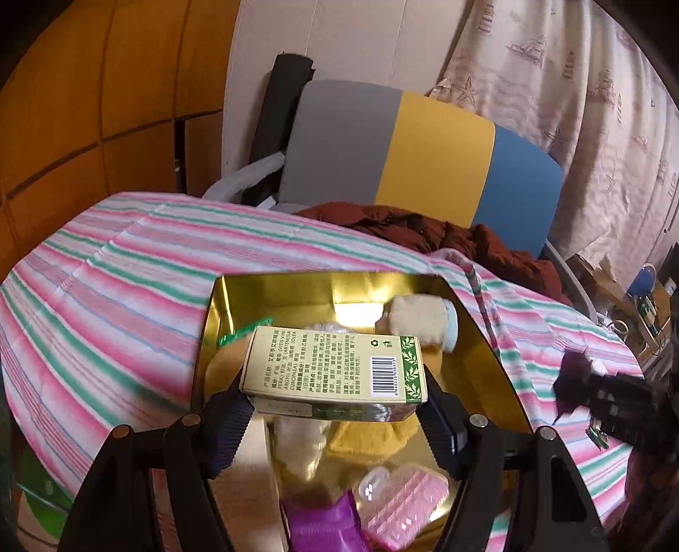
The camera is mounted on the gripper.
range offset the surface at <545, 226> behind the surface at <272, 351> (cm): 70
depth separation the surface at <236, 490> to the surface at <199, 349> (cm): 7
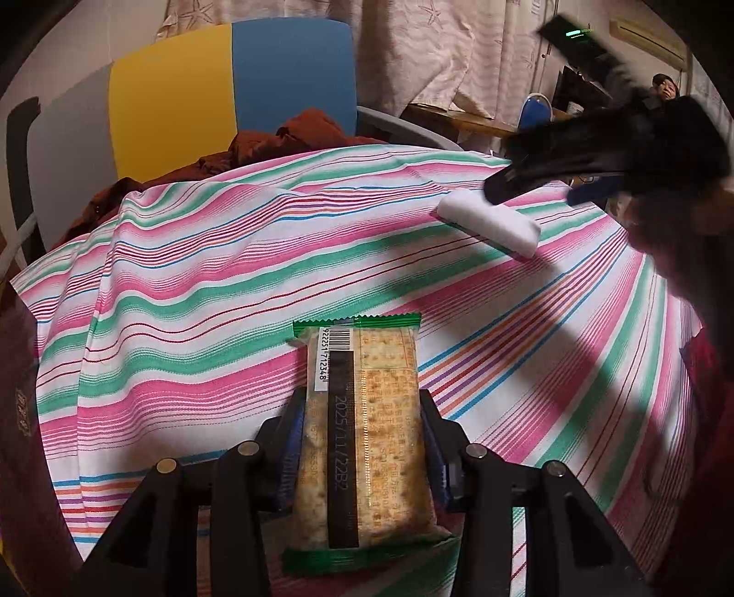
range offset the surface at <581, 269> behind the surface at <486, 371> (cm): 9
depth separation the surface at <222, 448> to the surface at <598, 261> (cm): 15
